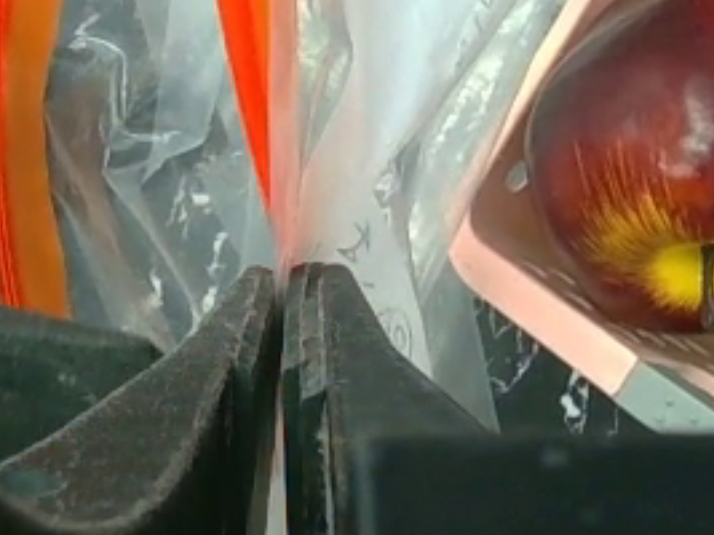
[INFO] range to the spot at (504, 151): 11 inches
[INFO] true distance the spot at (504, 151) to the spot at (699, 193): 3 inches
[INFO] direct distance the spot at (546, 169)–the spot at (196, 407): 6 inches
[INFO] camera range to the spot at (653, 30): 9 inches
[INFO] farther target (the spot at (196, 407), the spot at (699, 193)): the spot at (699, 193)
